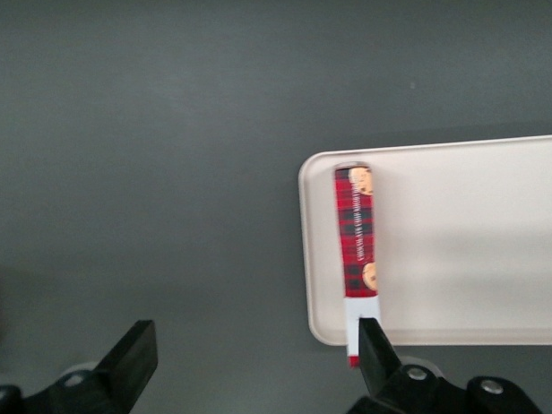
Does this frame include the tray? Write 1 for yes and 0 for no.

1

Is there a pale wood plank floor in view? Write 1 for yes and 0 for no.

0

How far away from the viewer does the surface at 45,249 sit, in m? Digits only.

0.513

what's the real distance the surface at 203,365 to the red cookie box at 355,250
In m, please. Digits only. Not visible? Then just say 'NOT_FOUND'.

0.296

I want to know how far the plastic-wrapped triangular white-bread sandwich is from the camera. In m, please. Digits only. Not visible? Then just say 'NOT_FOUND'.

NOT_FOUND

